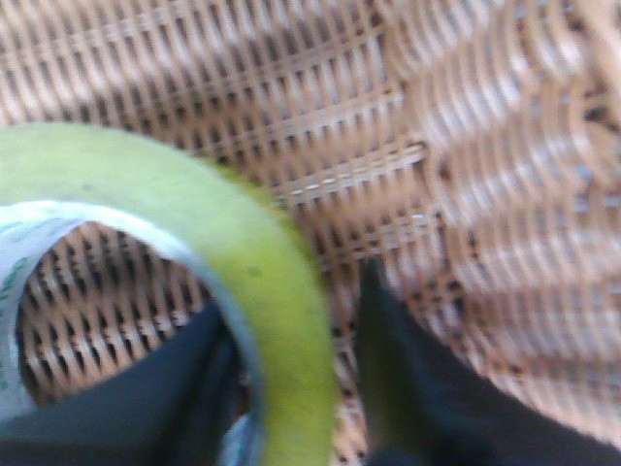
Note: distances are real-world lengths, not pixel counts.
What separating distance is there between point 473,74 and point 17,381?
0.524 ft

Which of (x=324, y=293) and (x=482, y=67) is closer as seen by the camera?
(x=482, y=67)

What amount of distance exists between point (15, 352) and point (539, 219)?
15.7 centimetres

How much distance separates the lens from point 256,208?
99mm

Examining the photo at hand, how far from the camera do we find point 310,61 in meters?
0.149

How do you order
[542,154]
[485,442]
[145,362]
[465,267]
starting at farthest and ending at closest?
[465,267]
[542,154]
[145,362]
[485,442]

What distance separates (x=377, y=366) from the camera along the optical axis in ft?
0.341

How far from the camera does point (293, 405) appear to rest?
98 mm

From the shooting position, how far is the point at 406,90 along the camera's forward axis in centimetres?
14.3

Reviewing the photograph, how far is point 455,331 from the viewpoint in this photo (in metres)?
0.148

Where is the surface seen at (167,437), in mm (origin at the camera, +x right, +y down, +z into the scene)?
(-19, 30, 63)

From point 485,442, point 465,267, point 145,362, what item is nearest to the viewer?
point 485,442

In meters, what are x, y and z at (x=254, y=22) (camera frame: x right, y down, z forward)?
(-0.018, -0.058, 0.148)

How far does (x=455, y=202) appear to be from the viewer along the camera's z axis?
0.137m

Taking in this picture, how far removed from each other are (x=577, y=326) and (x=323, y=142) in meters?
0.085

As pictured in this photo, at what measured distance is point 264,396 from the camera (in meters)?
0.097

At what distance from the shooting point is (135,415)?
65 mm

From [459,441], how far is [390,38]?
0.110 metres

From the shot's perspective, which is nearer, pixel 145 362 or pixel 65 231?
pixel 145 362

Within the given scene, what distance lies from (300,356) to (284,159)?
6.9cm

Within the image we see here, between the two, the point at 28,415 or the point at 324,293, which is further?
the point at 324,293

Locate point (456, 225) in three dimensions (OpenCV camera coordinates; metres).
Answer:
(0.042, 0.004, 0.139)

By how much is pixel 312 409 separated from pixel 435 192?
7.4 cm
